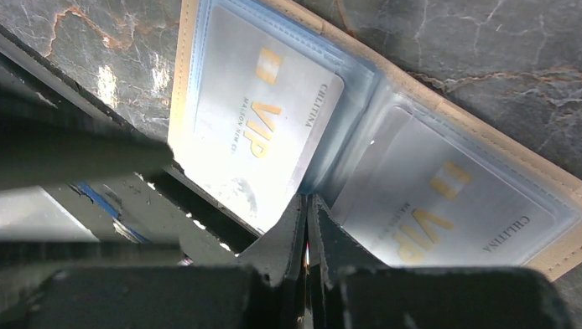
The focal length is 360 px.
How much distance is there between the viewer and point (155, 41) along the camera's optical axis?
0.551 ft

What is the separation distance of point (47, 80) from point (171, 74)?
14.5 cm

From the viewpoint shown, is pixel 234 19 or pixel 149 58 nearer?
pixel 234 19

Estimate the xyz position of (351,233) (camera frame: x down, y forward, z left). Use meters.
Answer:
(0.026, 0.137, -0.023)

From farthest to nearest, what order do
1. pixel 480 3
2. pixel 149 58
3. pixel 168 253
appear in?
pixel 149 58, pixel 168 253, pixel 480 3

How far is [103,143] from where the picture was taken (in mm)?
114

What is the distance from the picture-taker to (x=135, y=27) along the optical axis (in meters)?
0.171

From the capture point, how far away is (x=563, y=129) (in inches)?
3.54

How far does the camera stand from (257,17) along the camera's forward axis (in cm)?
12.1

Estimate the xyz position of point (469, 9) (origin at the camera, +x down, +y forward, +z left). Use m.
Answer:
(-0.040, 0.091, -0.046)

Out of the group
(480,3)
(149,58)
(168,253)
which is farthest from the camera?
(149,58)

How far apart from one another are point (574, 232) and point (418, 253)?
0.046m

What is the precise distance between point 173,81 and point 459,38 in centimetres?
12.8

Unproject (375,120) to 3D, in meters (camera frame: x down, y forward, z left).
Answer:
(-0.014, 0.113, -0.027)

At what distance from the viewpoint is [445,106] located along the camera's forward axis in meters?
0.102

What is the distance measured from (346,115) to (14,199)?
45.6cm

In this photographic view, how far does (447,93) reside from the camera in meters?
0.103

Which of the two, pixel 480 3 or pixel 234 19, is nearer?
pixel 480 3

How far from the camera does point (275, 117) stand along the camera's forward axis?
134 millimetres

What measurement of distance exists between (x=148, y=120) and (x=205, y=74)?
70 millimetres

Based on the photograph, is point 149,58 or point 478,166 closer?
point 478,166

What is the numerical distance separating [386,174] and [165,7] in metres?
0.115

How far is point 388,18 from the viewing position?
0.103 meters
